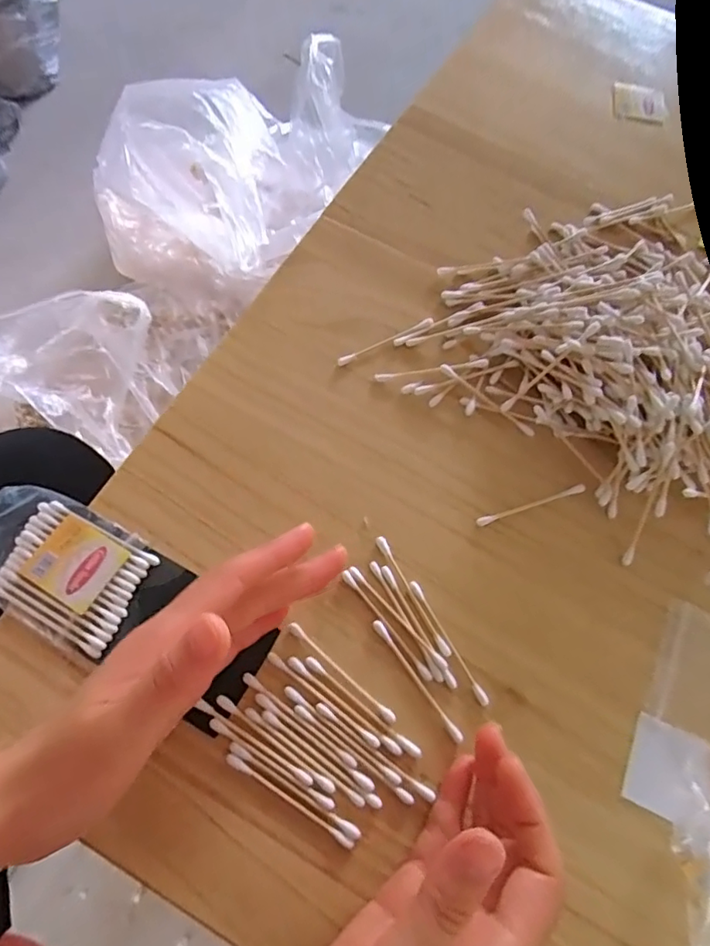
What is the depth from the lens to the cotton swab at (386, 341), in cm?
36.1
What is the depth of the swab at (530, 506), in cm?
32.4
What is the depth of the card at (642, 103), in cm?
45.5
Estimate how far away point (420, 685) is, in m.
0.284
